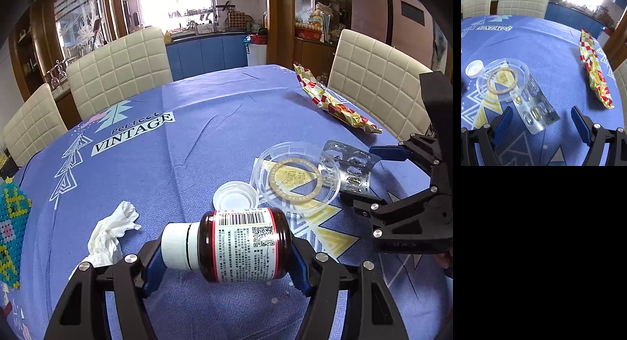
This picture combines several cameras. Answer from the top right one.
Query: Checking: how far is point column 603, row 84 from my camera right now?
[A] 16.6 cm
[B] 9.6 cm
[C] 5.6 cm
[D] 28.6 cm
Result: A
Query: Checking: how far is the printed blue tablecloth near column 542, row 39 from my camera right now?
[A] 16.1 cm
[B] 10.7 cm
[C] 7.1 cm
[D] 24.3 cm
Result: D
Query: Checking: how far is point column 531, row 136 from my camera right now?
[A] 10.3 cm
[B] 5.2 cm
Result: A
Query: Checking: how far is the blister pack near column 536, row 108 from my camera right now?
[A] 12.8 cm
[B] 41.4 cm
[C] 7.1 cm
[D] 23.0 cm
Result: A
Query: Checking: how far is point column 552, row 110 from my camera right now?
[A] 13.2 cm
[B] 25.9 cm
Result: A
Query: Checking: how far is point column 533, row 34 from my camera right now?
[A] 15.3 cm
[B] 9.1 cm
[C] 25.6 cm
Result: C
